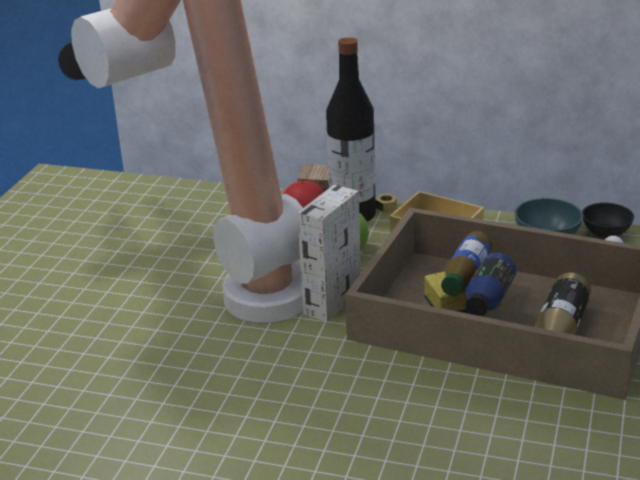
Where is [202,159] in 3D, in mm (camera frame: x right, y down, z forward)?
(-249, -171, 2382)

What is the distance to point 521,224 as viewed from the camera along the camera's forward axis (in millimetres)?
1735

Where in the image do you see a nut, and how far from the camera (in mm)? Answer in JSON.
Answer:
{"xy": [386, 202], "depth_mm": 1861}

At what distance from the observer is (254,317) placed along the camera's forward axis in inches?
62.63

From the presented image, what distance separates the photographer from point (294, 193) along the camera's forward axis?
1.81 metres

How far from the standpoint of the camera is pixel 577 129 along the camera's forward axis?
6.915ft

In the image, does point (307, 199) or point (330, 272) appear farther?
point (307, 199)

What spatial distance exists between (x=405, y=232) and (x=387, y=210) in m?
0.19

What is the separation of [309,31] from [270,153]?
26.99 inches

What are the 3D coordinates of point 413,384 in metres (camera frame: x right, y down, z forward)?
(0.122, 0.188, 1.463)

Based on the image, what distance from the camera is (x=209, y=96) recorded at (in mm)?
1503

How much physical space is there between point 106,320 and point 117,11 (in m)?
0.44

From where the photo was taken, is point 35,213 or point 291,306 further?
point 35,213

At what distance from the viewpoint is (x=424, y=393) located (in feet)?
4.74

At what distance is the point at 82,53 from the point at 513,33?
86.3 cm

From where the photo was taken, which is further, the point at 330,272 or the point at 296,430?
the point at 330,272

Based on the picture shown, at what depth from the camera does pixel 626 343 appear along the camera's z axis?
1395 mm

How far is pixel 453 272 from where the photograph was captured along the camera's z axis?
61.09 inches
